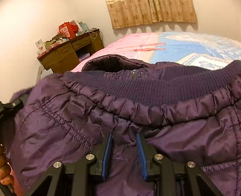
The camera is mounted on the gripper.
Query: Which is closer to the camera if you compare the blue patterned cover at (202, 46) and the ribbed knit collar at (158, 84)?
Result: the ribbed knit collar
Query: At what distance from the camera does the purple jacket at (140, 109) appear?
Result: about 11.5 centimetres
Query: Can you tell how far pixel (191, 122) is from the camera?
Result: about 10.0 centimetres
Query: For this photo, is pixel (176, 56) or the cluttered brown desk at (68, 54) closer to the camera?
Result: pixel (176, 56)
Query: Report the point-to-point distance between the ribbed knit collar at (158, 84) and the cluttered brown desk at (68, 54).
Result: about 164.1 centimetres
Query: Give an estimate of the distance between the blue patterned cover at (202, 46) and the purple jacket at (140, 109).
Result: about 52.1 centimetres
Query: In three-dimensional space, how far apart are pixel (117, 116) and pixel (153, 171)?
Result: about 7.1 centimetres
